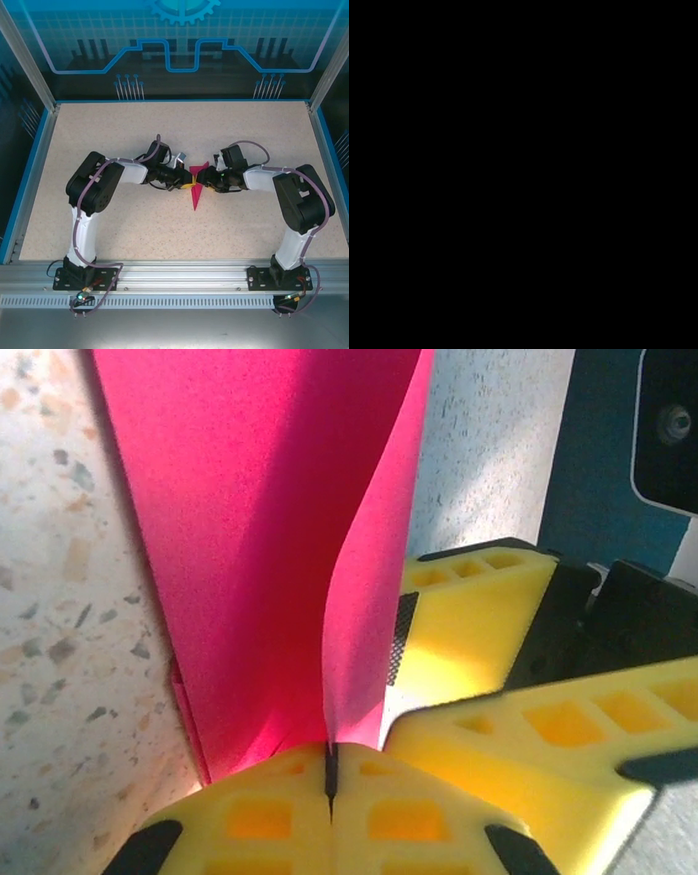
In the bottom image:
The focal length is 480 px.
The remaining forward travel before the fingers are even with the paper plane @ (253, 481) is 0.012 metres.
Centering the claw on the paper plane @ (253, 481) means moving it 0.014 metres to the left and 0.053 metres up.
